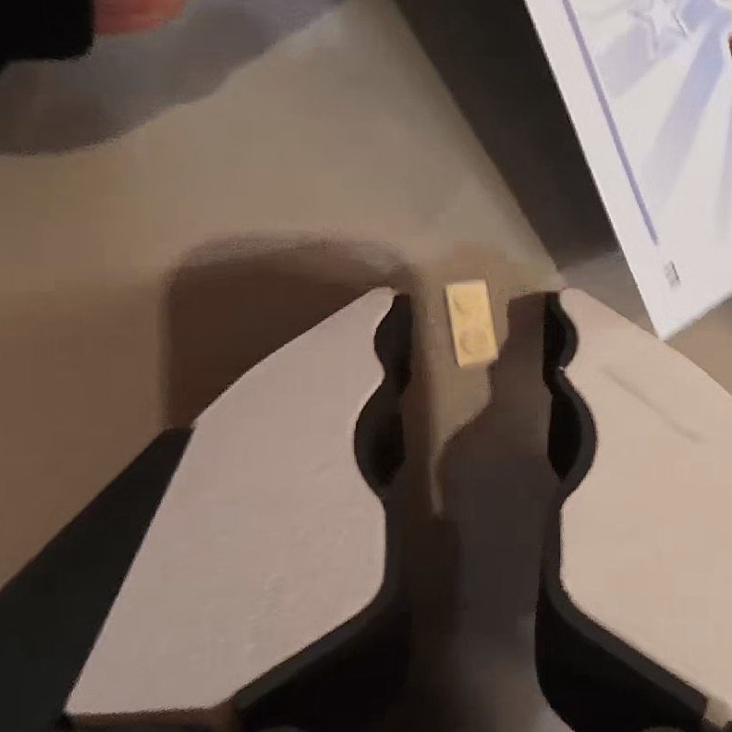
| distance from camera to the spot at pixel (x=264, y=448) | 95 millimetres. |
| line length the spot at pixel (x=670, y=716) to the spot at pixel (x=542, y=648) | 16 millimetres. |
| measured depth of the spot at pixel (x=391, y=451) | 107 millimetres. |
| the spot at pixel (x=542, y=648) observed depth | 76 millimetres. |
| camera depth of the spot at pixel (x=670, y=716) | 62 millimetres. |
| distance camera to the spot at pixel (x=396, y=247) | 150 millimetres. |
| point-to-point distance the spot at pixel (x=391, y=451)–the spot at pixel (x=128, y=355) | 69 millimetres. |
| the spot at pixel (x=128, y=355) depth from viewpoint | 154 millimetres. |
